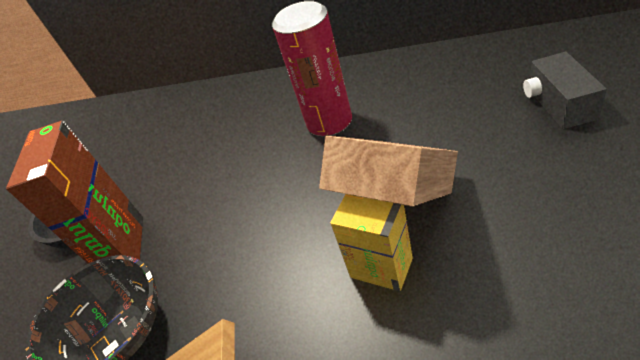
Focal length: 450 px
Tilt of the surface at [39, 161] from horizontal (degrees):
0°
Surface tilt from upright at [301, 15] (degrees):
90°
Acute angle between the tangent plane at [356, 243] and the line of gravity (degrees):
0°
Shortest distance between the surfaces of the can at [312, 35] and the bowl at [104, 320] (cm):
21.8cm
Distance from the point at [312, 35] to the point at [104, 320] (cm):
31.3cm
